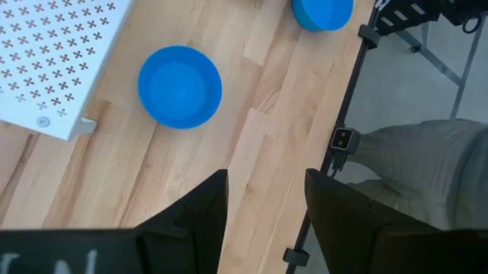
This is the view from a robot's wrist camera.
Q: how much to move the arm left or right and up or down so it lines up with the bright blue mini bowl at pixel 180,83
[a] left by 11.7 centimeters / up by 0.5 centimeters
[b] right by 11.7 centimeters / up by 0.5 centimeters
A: [a] left by 11.7 centimeters / up by 0.5 centimeters
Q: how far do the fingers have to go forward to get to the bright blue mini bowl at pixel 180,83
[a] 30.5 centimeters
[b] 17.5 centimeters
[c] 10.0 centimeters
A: [a] 30.5 centimeters
